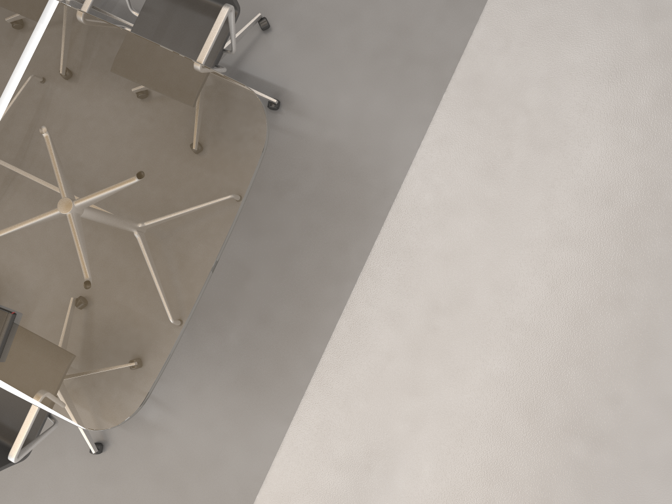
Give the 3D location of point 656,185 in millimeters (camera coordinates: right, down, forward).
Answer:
(1373, -285, 2492)

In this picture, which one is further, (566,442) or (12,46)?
(566,442)

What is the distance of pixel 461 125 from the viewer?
104 inches

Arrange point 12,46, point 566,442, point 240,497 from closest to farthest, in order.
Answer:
1. point 12,46
2. point 566,442
3. point 240,497

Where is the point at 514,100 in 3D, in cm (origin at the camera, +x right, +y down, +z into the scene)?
(80, -68, 262)

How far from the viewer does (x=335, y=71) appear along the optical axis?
2760 mm

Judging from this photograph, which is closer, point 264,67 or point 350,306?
point 350,306

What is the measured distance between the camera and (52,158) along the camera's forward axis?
6.98ft

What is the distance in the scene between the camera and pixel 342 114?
2.73 metres

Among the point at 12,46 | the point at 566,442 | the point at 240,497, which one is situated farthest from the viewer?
the point at 240,497

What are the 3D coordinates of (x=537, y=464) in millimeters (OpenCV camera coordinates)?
(843, 893, 2440)

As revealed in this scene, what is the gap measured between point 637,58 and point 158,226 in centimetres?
216

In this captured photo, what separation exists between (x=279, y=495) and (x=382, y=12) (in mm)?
2269

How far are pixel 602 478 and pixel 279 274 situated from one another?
1621mm

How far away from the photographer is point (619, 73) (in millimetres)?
2566

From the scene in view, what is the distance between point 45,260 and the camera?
209 cm

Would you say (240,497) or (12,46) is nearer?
(12,46)

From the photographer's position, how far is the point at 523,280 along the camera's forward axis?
2531 mm

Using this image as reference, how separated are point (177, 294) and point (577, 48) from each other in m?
2.03

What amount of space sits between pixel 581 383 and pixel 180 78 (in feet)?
6.60

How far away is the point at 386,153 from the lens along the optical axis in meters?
2.68

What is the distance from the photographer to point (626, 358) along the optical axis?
244cm

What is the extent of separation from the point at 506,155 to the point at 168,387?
187 centimetres
